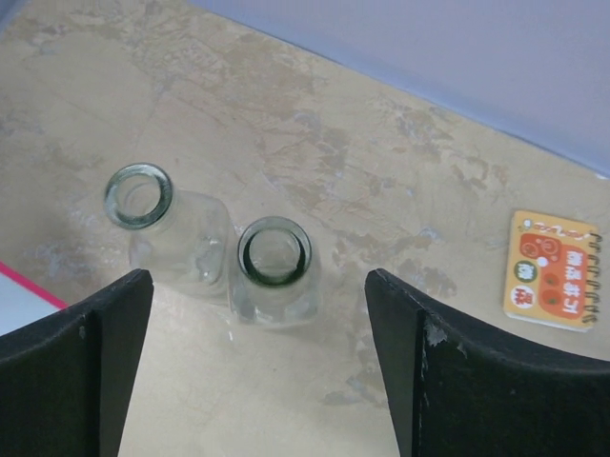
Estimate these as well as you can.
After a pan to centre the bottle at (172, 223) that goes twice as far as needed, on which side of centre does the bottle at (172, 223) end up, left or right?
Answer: right
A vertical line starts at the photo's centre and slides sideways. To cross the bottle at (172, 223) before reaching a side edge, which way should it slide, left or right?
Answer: left
